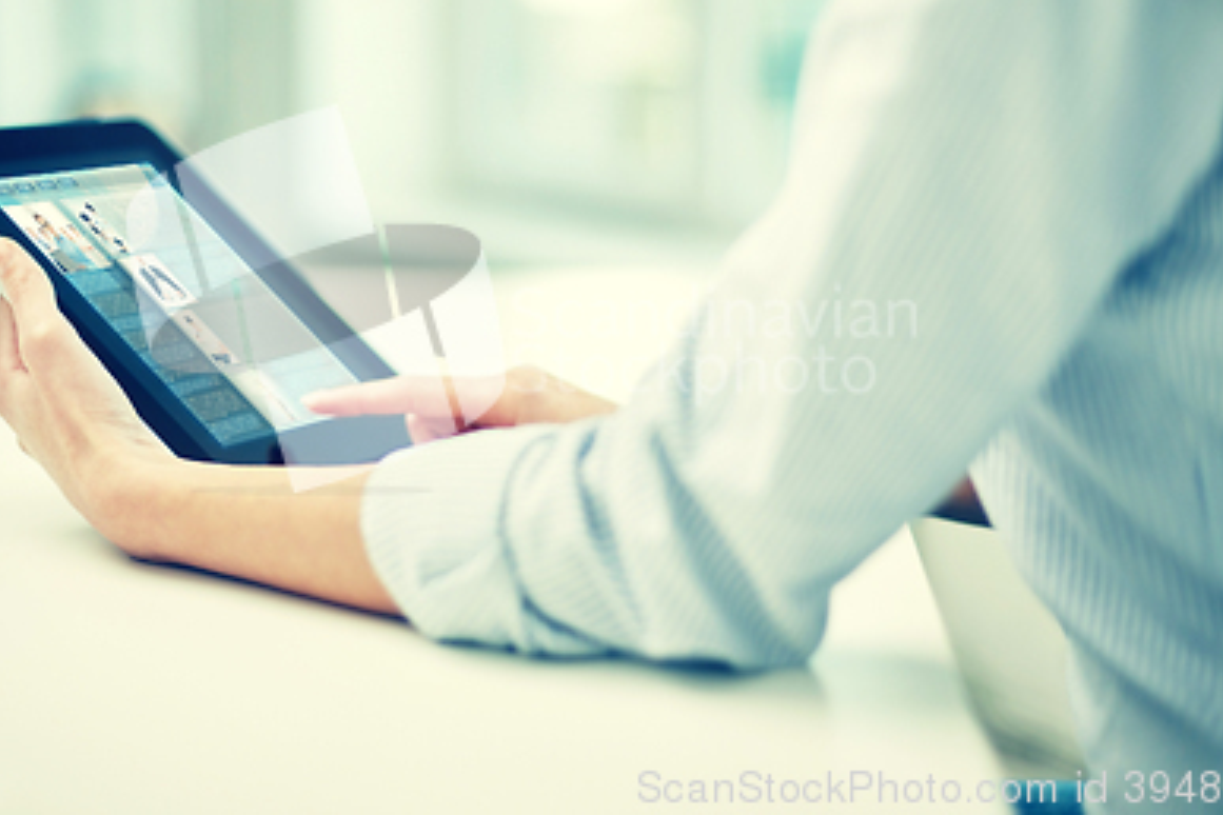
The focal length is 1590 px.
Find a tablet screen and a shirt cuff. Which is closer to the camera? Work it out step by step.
Tablet screen: at (175, 295), depth ≈ 70.0 cm
Shirt cuff: at (456, 541), depth ≈ 55.7 cm
Compare the depths: 55.7 < 70.0
Closer to the camera: shirt cuff
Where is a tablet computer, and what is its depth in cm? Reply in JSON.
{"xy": [156, 285], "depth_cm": 69.8}
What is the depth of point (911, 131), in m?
0.479
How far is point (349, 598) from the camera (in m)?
0.589
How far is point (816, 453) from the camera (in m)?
0.496
